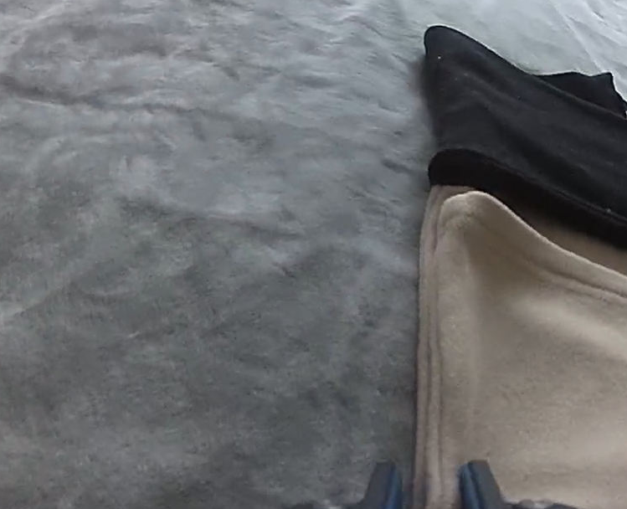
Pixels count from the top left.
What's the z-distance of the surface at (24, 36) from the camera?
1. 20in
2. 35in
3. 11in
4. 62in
3.
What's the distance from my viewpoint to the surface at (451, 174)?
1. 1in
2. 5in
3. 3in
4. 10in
4.
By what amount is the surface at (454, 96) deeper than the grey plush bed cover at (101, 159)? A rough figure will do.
2in
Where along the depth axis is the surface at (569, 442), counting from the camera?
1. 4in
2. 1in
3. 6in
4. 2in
3.
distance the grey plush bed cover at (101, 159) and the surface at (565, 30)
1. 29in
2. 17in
2.
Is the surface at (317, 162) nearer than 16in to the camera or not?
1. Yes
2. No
1.
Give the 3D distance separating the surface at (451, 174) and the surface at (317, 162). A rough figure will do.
2in
